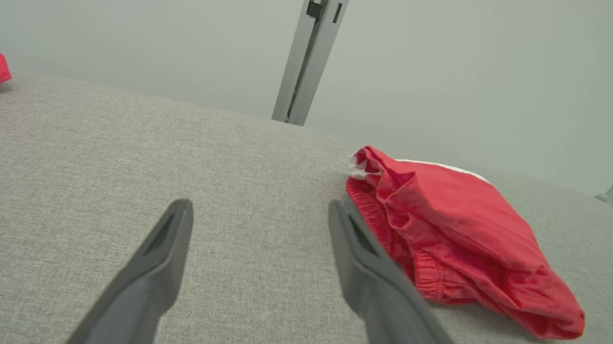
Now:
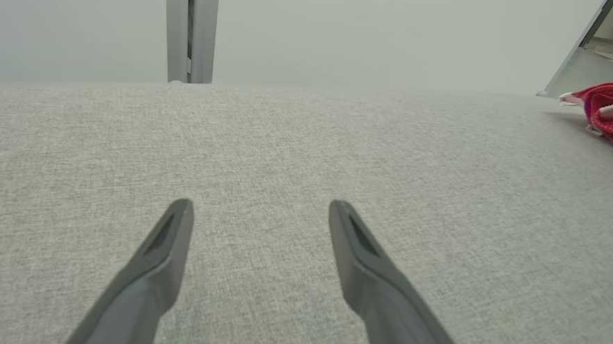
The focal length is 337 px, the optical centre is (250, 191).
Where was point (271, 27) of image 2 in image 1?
[359, 94]
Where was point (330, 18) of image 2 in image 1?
[408, 95]
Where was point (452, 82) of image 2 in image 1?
[512, 166]
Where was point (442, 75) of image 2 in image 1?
[503, 159]
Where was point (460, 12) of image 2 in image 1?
[525, 108]
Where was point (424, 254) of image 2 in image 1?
hidden
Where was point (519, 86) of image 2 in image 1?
[581, 184]
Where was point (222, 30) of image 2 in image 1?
[321, 90]
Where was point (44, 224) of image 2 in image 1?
[237, 175]
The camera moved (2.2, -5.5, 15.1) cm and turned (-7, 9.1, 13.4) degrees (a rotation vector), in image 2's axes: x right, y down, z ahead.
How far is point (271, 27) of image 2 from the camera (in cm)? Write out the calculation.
Same point in image 1: (359, 94)
Lens distortion: small
Without the rotation = (359, 94) rotated by (7, -9.1, -13.4) degrees = (276, 35)
Shift in y = 35 − 27 = 8 px, too small to triangulate
Depth by eye ≈ 56.9 cm
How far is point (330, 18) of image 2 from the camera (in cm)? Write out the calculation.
Same point in image 1: (408, 95)
Lens distortion: small
Without the rotation = (408, 95) rotated by (7, -9.1, -13.4) degrees = (323, 27)
Shift in y = 27 − 18 = 9 px, too small to triangulate
Depth by eye ≈ 59.0 cm
